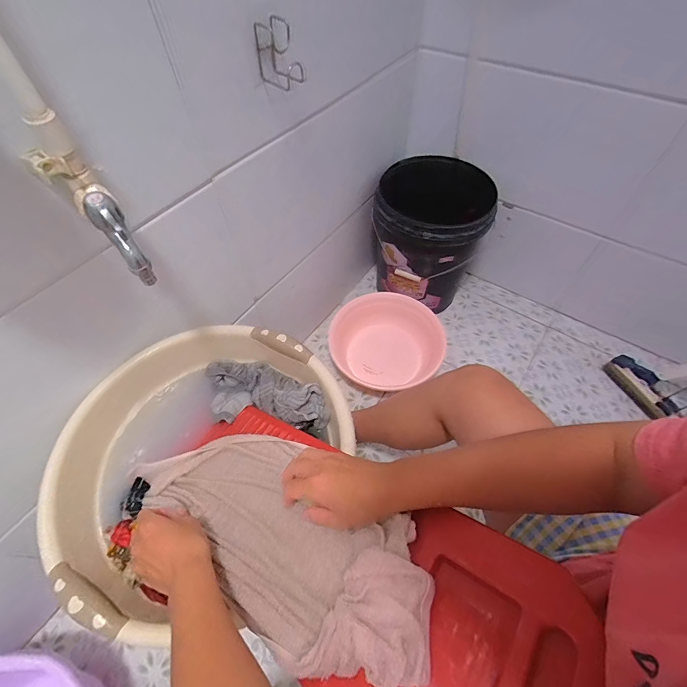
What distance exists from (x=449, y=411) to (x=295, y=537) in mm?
324

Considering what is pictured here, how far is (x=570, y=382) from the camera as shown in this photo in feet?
3.341

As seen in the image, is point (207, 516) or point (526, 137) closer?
point (207, 516)

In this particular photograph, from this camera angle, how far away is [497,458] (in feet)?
1.111

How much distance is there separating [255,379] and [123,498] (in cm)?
26.0

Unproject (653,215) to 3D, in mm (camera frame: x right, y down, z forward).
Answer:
(766, -317, 872)

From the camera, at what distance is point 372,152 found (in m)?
1.136

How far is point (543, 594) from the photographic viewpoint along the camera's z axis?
0.288 m

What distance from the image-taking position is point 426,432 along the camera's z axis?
0.654 m

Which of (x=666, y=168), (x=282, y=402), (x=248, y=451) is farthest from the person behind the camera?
(x=666, y=168)

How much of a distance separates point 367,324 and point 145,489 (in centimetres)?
72.0

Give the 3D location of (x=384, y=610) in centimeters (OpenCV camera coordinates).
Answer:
(3.4, 22.5, 29.7)

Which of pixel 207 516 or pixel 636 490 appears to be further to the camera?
pixel 207 516

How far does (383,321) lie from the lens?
42.59 inches

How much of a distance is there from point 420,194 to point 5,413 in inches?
48.01

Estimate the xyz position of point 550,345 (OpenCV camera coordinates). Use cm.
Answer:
(64.1, 0.8, 109.1)

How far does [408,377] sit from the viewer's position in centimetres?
103.1

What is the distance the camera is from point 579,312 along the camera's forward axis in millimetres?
1112

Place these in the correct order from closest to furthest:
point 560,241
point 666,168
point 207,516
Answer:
point 207,516 → point 666,168 → point 560,241

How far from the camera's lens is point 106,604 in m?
0.405

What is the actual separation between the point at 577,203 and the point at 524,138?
9.88 inches

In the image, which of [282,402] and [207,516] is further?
[282,402]

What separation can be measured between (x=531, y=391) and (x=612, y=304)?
36.4 centimetres
